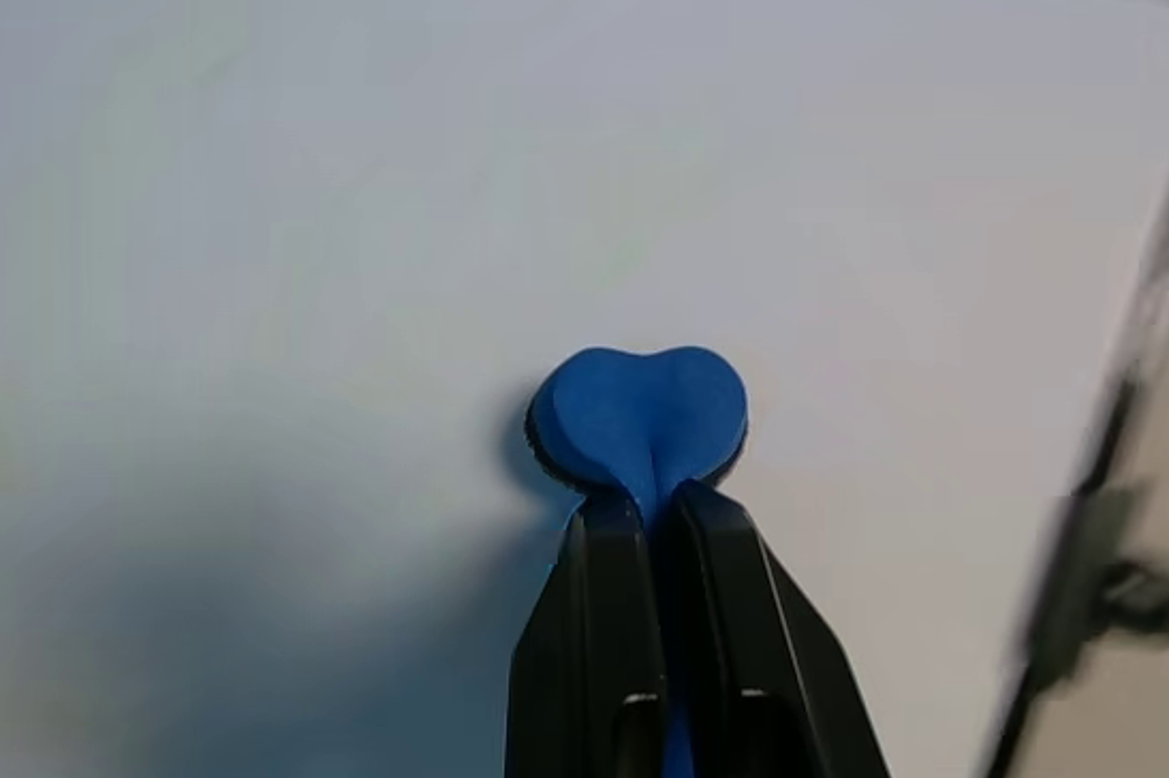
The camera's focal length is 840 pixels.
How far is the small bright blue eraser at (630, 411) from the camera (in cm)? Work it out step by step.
True size ≈ 3.2 cm
Edges: (557, 368), (726, 469)
Size in pixels = √((726 - 557)² + (469 - 368)²) = 197 px
Distance = focal length · true size / size in pixels = 840 · 3.2 / 197 = 13.6 cm
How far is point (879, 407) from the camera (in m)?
0.18
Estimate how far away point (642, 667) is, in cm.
8.6
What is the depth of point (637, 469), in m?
0.13
